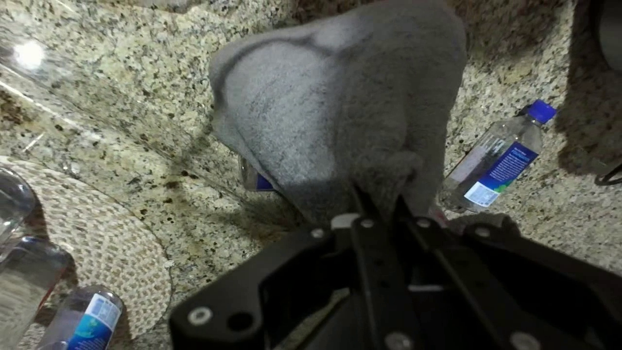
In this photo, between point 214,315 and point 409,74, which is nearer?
point 214,315

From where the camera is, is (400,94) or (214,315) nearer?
(214,315)

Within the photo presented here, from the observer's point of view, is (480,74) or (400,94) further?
(480,74)

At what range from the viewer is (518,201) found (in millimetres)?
632

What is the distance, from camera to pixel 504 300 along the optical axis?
0.08m

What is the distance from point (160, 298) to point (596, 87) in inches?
27.50

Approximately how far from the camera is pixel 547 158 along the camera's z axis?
58.2 cm

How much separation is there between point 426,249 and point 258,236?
0.38 metres

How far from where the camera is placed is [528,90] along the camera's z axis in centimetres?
50.9

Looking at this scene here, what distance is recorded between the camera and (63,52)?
43.1 cm

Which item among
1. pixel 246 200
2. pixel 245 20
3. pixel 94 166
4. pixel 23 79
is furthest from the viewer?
pixel 246 200

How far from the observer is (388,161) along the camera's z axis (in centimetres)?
15.0

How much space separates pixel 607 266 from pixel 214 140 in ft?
2.78

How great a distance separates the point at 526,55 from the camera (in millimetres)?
480

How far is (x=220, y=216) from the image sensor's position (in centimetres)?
44.6

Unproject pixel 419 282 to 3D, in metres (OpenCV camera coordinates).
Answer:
(0.036, 0.037, 0.123)

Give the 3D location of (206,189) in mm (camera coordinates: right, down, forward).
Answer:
(-127, 17, 425)

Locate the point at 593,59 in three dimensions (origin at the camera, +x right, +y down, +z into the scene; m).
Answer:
(0.384, -0.161, 0.490)

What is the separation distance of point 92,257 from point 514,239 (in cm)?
49.6

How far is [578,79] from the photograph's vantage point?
506mm

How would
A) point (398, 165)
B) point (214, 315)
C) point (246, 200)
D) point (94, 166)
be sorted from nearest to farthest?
point (214, 315) < point (398, 165) < point (94, 166) < point (246, 200)

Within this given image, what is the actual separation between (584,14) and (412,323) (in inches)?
21.81

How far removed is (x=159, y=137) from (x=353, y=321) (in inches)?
16.87
